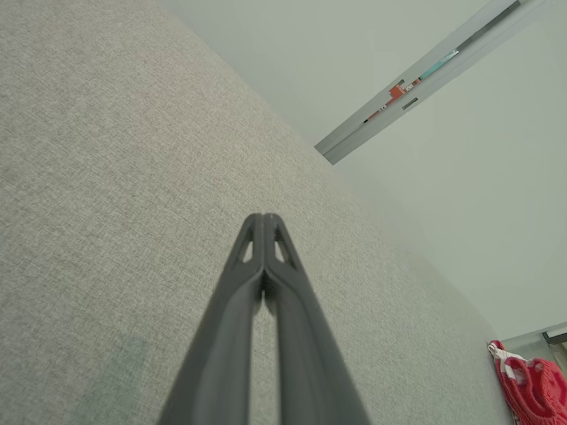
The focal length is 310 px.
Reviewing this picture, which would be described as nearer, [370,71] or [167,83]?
[167,83]

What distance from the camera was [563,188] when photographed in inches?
30.59

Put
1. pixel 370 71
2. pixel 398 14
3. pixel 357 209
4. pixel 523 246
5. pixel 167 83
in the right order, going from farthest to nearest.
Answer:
1. pixel 523 246
2. pixel 370 71
3. pixel 398 14
4. pixel 357 209
5. pixel 167 83

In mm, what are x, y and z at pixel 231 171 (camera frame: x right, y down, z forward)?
(-45, -36, 261)

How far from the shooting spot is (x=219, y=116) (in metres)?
0.295

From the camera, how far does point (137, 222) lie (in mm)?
174

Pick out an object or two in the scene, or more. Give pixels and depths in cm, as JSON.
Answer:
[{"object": "garment", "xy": [539, 395], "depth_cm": 44.1}]

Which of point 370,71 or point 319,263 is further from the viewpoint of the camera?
point 370,71

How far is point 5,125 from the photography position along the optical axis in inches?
5.73

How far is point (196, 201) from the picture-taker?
21.4 cm

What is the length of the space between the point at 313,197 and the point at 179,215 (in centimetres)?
18.0

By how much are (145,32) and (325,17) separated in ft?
1.463

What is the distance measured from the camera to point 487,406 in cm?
40.5

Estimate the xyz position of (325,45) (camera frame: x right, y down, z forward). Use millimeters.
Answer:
(89, -353, 642)

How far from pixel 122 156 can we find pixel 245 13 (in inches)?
22.65

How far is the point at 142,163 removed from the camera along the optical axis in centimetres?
19.7

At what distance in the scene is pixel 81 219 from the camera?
153mm

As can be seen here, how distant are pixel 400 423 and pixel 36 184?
31.5 centimetres
